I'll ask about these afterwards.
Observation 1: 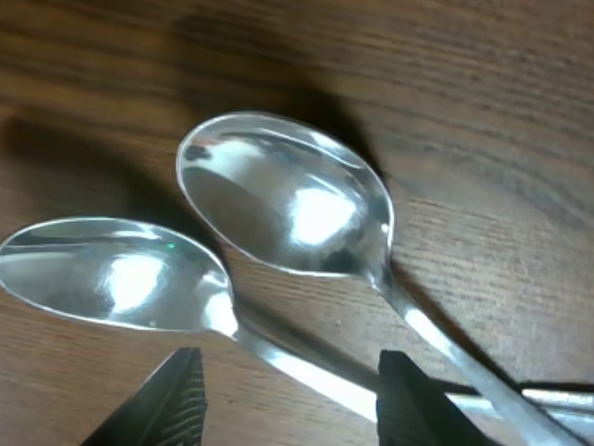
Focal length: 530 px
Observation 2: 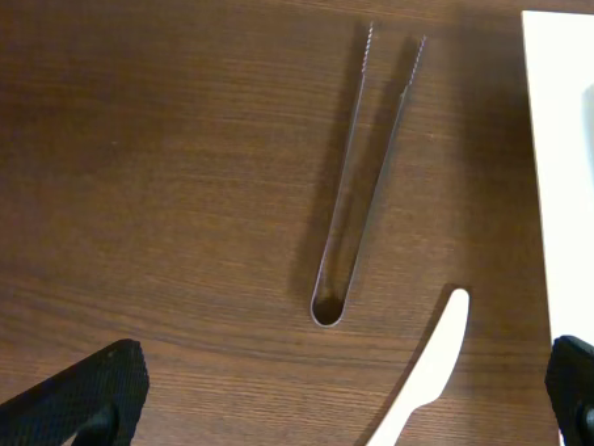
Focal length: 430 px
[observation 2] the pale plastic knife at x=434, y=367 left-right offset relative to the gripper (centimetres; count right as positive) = 5.5
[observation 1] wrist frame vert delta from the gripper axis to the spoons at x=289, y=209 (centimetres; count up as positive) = 0.7
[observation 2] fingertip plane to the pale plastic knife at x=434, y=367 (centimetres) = 13.1
